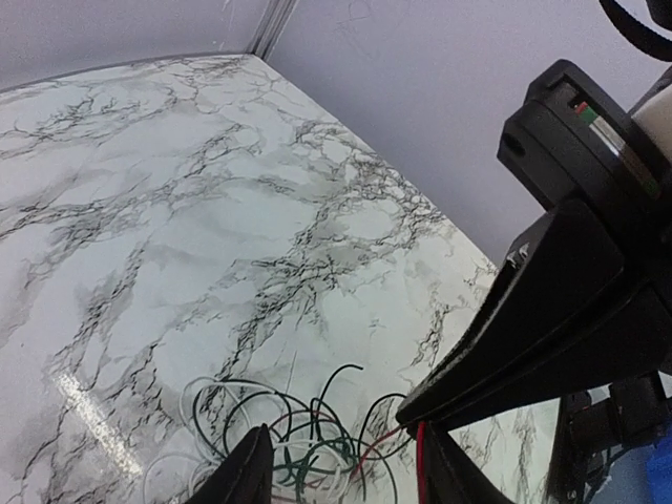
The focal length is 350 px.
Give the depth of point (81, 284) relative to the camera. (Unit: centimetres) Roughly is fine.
Looks like 20 centimetres.
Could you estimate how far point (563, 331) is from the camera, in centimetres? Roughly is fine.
Estimated at 7 centimetres.
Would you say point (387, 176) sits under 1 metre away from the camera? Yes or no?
Yes
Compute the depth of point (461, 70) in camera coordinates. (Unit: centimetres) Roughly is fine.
Approximately 44 centimetres.
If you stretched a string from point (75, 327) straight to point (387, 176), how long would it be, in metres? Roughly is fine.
roughly 0.41 metres
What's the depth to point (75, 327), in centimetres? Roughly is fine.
18 centimetres, roughly.
